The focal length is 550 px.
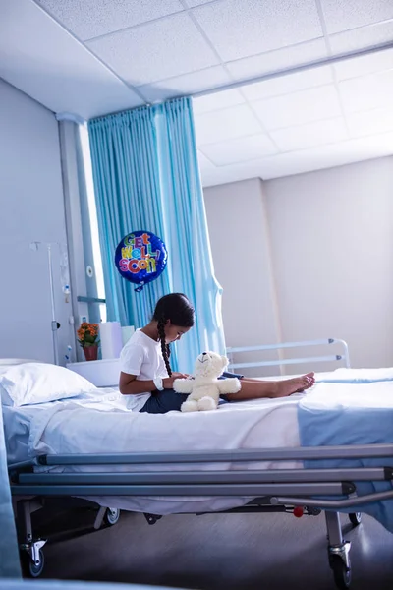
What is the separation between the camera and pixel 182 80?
3.73 m

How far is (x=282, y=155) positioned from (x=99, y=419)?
3.87 m

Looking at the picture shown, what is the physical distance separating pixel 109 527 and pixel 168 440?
0.94 metres

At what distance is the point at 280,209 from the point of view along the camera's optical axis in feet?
19.7

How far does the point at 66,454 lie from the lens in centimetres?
209

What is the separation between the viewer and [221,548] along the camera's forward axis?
7.38 ft

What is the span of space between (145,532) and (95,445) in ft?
2.25

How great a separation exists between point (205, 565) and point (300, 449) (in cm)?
67

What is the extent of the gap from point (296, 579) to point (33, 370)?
1.60 metres

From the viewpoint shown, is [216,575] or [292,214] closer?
[216,575]

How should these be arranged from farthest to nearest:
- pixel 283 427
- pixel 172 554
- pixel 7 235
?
pixel 7 235 → pixel 172 554 → pixel 283 427

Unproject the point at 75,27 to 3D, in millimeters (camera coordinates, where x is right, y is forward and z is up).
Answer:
(-665, 3037, 1467)

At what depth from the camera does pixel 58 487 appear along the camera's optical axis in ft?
6.74

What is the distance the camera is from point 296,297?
5.90m

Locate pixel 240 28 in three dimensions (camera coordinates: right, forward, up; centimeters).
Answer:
(25, 315, 152)

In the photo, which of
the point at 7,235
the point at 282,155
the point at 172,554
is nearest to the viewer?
the point at 172,554

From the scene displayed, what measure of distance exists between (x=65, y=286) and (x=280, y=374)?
9.24 ft

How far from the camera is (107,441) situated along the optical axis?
2.07 m

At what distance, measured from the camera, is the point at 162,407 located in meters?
2.41

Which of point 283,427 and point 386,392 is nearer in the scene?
point 283,427

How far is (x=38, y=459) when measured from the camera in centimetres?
212

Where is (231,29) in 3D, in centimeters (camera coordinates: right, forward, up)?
(20, 316, 151)

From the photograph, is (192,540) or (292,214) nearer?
(192,540)
